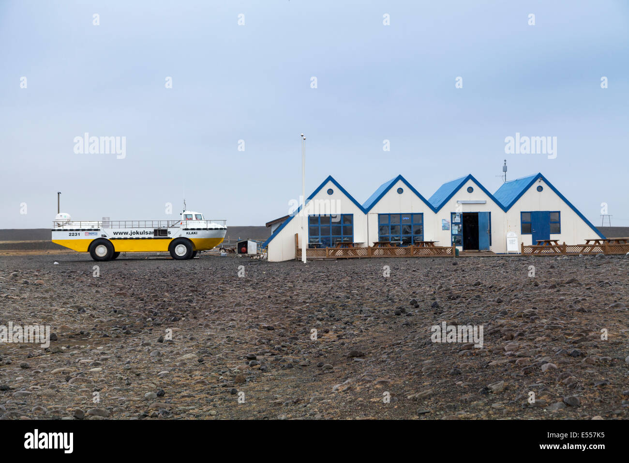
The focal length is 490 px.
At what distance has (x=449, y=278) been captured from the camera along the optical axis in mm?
15680

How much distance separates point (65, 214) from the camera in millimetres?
30641

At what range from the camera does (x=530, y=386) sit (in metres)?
4.92

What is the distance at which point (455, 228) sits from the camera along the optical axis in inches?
1170

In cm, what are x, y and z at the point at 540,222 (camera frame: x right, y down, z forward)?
(1360, -54, 2942)

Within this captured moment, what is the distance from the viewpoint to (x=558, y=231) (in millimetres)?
29344

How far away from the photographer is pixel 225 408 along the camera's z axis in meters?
5.54

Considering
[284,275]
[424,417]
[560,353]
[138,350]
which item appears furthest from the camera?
[284,275]

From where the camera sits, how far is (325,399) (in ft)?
18.0

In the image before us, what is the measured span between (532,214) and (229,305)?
23133 mm

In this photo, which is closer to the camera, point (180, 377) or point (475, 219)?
point (180, 377)

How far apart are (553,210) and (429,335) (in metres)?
25.1

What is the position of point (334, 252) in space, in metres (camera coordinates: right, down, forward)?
(1.14, 1.17, 27.77)

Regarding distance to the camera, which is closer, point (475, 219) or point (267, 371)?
point (267, 371)

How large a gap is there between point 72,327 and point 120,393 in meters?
5.07

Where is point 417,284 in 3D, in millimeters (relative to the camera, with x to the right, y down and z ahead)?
(3091, 1593, 14711)

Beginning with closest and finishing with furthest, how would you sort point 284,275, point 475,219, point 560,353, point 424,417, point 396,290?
point 424,417, point 560,353, point 396,290, point 284,275, point 475,219

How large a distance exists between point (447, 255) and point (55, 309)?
20.8 meters

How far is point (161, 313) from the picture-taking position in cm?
1195

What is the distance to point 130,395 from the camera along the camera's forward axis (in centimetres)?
612

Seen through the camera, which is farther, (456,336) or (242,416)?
(456,336)

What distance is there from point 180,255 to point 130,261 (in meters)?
2.99

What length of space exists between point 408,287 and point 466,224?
18.7 m
